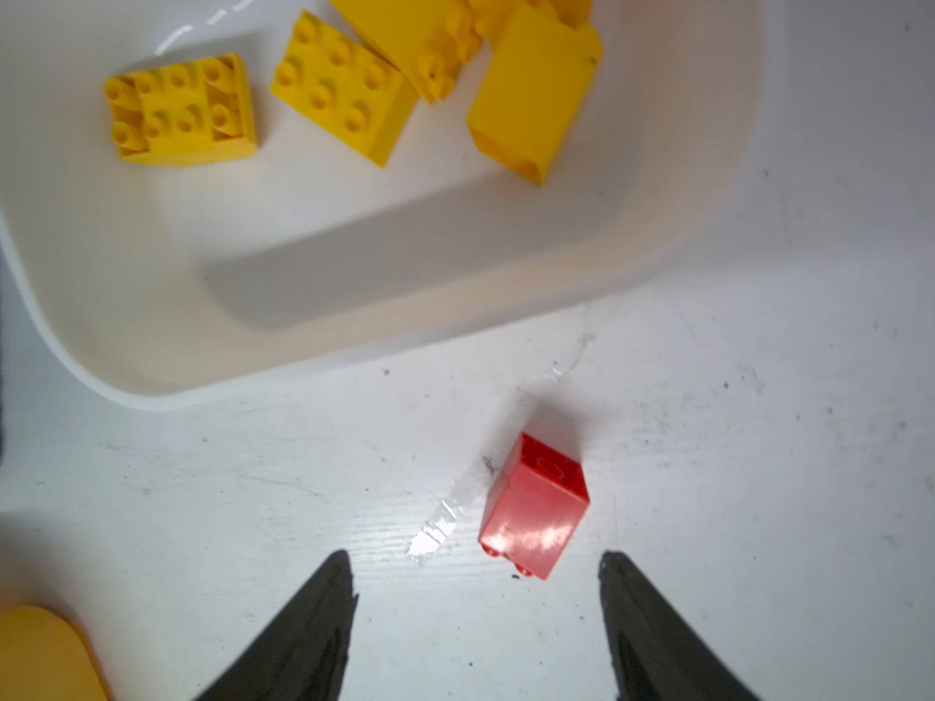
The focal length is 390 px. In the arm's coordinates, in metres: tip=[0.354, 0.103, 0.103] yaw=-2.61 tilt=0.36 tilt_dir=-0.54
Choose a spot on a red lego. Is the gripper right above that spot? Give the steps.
Red lego: at (537, 505)
Spot straight below the gripper: (501, 429)
Offset right in the picture: about 0.016 m
Offset up in the picture: about -0.018 m
Picture right, in the arm's axes = (cos(yaw), sin(yaw)) = (cos(-2.61), sin(-2.61)) = (-0.862, -0.507)
Picture up, in the arm's axes = (-sin(yaw), cos(yaw)) = (0.507, -0.862)
Move = offset right * picture right + offset up * picture up = 0.016 * (-0.862, -0.507) + (-0.018) * (0.507, -0.862) = (-0.023, 0.007) m
Target = tip + move = (0.354, 0.103) + (-0.023, 0.007) = (0.331, 0.110) m
Distance to move = sqrt((-0.023)^2 + 0.007^2) = 0.024 m
Lined up (within 0.02 m)? 0.024 >= 0.02, so no
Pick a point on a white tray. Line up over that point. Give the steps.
White tray: at (194, 278)
Spot straight below the gripper: (501, 429)
Offset right in the picture: about -0.152 m
Offset up in the picture: about 0.066 m
Picture right, in the arm's axes = (cos(yaw), sin(yaw)) = (cos(-2.61), sin(-2.61)) = (-0.862, -0.507)
Picture up, in the arm's axes = (-sin(yaw), cos(yaw)) = (0.507, -0.862)
Move = offset right * picture right + offset up * picture up = -0.152 * (-0.862, -0.507) + 0.066 * (0.507, -0.862) = (0.164, 0.020) m
Target = tip + move = (0.354, 0.103) + (0.164, 0.020) = (0.518, 0.123) m
Distance to move = sqrt(0.164^2 + 0.020^2) = 0.165 m
Lined up already (within 0.02 m)? 0.165 >= 0.02, so no
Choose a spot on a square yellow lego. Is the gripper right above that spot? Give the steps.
Square yellow lego: at (182, 115)
Spot straight below the gripper: (501, 429)
Offset right in the picture: about -0.129 m
Offset up in the picture: about 0.127 m
Picture right, in the arm's axes = (cos(yaw), sin(yaw)) = (cos(-2.61), sin(-2.61)) = (-0.862, -0.507)
Picture up, in the arm's axes = (-sin(yaw), cos(yaw)) = (0.507, -0.862)
Move = offset right * picture right + offset up * picture up = -0.129 * (-0.862, -0.507) + 0.127 * (0.507, -0.862) = (0.176, -0.044) m
Target = tip + move = (0.354, 0.103) + (0.176, -0.044) = (0.530, 0.059) m
Distance to move = sqrt(0.176^2 + (-0.044)^2) = 0.181 m
Lined up (within 0.02 m)? 0.181 >= 0.02, so no
